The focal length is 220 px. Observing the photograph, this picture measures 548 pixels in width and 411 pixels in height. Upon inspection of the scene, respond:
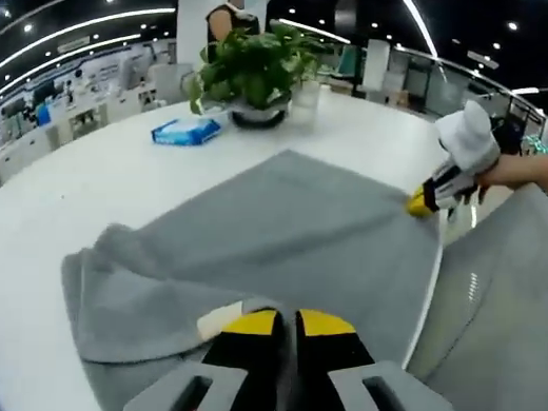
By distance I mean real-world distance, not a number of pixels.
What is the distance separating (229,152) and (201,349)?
0.402 metres

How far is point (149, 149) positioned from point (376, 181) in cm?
53.7

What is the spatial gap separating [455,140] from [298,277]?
246mm

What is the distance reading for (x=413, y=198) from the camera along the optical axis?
0.314 metres

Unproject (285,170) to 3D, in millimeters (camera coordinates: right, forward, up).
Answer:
(20, 412, 66)

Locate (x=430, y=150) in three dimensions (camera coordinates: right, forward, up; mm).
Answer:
(559, 648, 209)

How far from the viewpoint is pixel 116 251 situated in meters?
0.213

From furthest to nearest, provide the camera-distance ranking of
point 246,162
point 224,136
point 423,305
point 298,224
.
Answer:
point 224,136, point 246,162, point 298,224, point 423,305

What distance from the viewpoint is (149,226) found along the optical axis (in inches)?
10.65

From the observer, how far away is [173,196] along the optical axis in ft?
1.087

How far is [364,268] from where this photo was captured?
23.3 cm

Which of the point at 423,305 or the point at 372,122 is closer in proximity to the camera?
the point at 423,305

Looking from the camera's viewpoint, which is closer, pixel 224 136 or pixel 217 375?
pixel 217 375

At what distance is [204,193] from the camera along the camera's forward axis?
0.338 m

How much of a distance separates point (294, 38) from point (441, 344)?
689 mm

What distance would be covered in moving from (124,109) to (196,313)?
2.719 metres

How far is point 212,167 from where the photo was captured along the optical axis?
41.5 centimetres

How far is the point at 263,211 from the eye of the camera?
307mm

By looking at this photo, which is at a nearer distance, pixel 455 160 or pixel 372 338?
pixel 372 338

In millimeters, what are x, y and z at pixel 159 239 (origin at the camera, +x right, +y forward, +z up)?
(-142, 250, -40)

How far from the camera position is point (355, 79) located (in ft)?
5.264

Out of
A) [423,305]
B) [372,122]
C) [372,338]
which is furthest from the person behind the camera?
[372,122]

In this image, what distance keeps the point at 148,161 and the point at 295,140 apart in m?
0.358
